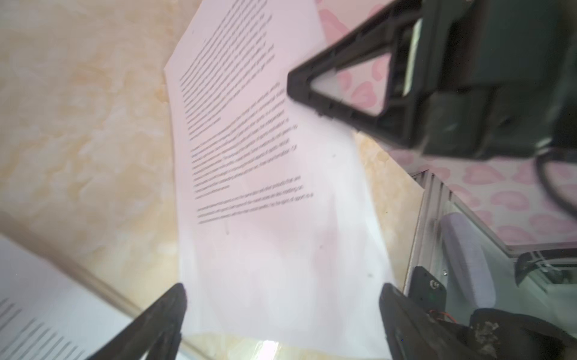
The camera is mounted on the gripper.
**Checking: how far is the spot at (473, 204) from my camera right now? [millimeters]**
Around 465 mm.

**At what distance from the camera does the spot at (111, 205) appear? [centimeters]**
20.9 cm, roughly.

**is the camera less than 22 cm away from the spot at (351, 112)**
Yes

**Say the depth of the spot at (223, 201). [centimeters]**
Its depth is about 19.9 cm.

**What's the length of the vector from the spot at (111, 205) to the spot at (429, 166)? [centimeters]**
roughly 57.3 cm

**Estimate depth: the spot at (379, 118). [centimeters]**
Its depth is about 9.5 cm.

